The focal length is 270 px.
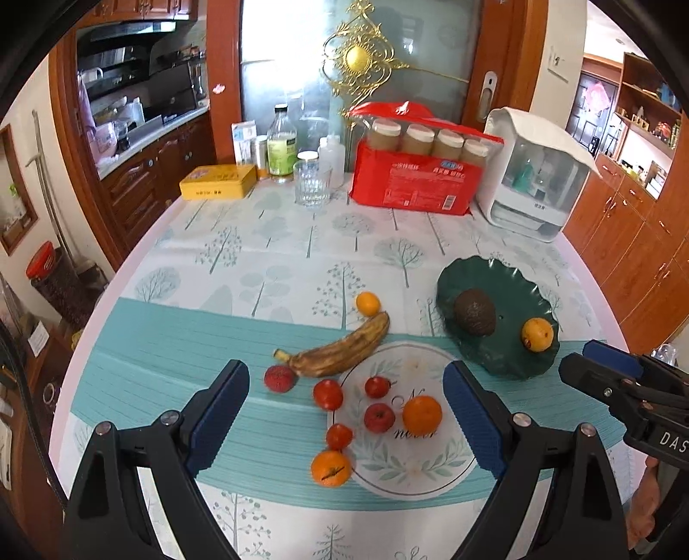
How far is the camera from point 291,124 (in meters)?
0.537

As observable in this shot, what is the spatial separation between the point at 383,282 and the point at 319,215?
0.691 feet

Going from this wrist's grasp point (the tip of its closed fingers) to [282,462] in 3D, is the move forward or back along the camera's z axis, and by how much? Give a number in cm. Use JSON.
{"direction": "forward", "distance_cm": 10.5}

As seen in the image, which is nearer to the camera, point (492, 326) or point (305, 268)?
point (492, 326)

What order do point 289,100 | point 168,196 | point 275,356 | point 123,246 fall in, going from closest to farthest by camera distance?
point 275,356
point 289,100
point 123,246
point 168,196

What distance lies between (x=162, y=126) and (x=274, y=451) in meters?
1.867

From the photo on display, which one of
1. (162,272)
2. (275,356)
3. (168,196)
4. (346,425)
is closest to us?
(346,425)

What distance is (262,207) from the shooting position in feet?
1.760

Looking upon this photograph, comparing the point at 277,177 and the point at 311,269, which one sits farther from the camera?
the point at 277,177

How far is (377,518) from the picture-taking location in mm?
199

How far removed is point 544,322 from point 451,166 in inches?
13.67

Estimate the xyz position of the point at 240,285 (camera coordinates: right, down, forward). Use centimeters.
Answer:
(-15.9, -1.1, 39.0)

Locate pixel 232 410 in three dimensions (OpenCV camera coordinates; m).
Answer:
(-0.044, 0.047, 0.092)

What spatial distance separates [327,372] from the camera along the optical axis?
291mm

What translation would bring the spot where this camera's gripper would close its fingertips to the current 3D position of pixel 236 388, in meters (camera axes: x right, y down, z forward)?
(-0.044, 0.005, -0.033)

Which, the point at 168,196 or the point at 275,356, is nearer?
the point at 275,356

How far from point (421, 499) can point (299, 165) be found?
669 millimetres

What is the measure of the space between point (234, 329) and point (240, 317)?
0.83 inches

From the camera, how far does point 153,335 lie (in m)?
0.314

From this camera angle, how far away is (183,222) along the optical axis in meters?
0.494

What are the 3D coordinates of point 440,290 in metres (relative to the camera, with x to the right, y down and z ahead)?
(0.147, -0.002, 0.381)

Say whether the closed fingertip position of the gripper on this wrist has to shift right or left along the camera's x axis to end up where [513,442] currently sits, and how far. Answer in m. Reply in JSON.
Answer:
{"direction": "right", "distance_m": 0.053}

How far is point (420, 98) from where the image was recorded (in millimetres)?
535

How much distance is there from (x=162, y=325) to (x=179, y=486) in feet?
1.200

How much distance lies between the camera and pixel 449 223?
55.0cm

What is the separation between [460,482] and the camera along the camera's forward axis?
0.734 ft

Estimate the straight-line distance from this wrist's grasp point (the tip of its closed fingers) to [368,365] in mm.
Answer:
201
